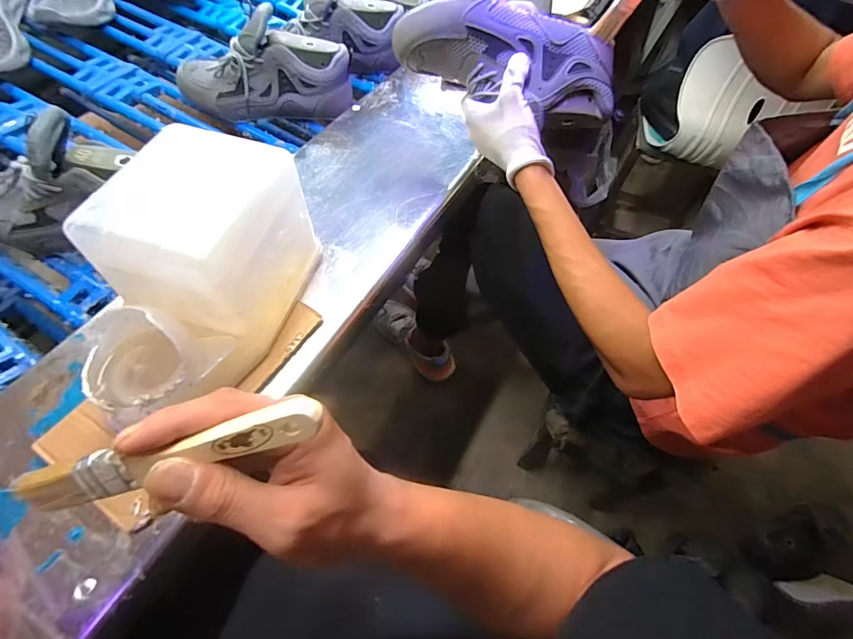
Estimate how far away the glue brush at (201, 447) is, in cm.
22.8
